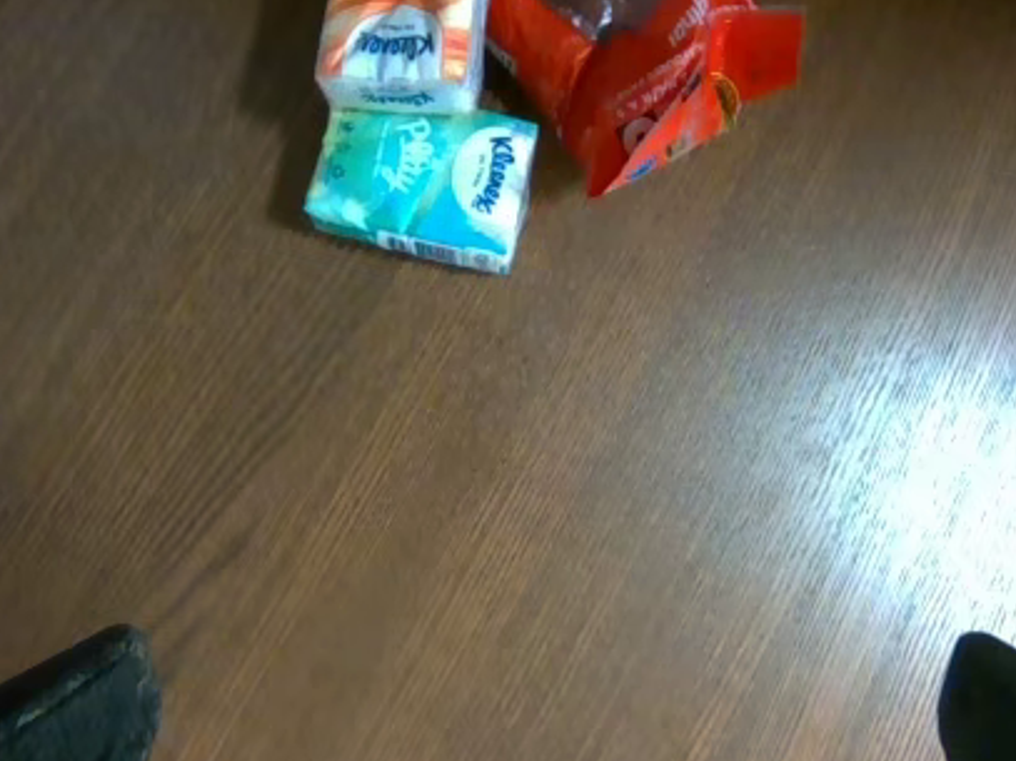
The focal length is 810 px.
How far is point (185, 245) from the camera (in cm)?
30.5
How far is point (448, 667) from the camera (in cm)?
29.9
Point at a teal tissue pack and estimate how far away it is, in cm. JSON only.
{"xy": [420, 178], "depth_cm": 28.7}
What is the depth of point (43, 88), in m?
0.306
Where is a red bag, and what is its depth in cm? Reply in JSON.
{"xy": [637, 43], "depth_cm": 28.3}
